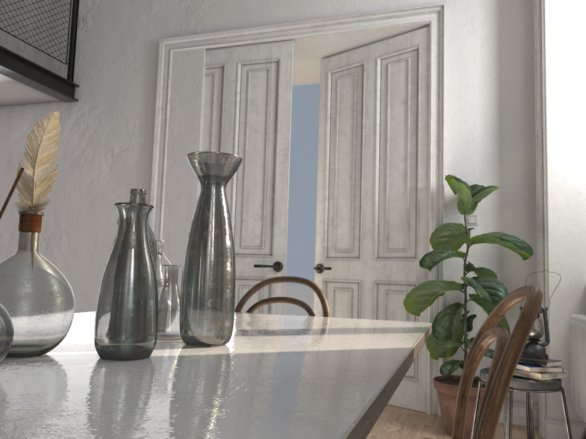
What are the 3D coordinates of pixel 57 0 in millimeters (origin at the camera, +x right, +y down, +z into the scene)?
(-2247, -2089, 5034)

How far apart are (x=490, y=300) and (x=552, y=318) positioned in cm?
45

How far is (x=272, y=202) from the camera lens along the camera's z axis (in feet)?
13.7

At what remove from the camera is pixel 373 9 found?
159 inches

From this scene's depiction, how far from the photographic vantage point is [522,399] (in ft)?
11.2

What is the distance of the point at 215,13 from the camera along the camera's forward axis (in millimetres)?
4475

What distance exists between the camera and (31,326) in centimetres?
81

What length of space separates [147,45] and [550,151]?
340cm

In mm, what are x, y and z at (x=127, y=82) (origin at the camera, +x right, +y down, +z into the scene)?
(-1467, -1214, 4674)

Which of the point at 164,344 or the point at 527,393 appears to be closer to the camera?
the point at 164,344

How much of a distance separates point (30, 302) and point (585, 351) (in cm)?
261

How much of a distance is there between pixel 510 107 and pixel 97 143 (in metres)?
3.43

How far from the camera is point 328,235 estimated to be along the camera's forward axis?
435 centimetres

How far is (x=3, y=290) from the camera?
800 mm

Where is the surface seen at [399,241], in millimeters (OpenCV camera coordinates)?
(797, 166, 3908)

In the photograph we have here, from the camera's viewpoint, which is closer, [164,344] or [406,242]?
[164,344]

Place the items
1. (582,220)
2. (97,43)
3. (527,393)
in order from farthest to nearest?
1. (97,43)
2. (582,220)
3. (527,393)

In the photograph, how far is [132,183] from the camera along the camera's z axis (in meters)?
4.55

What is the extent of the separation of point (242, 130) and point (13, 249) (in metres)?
2.47

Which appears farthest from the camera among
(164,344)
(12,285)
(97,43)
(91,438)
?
(97,43)

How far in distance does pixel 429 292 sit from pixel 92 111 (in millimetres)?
3351

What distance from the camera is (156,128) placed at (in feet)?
14.7

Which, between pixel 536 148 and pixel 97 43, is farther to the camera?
pixel 97 43
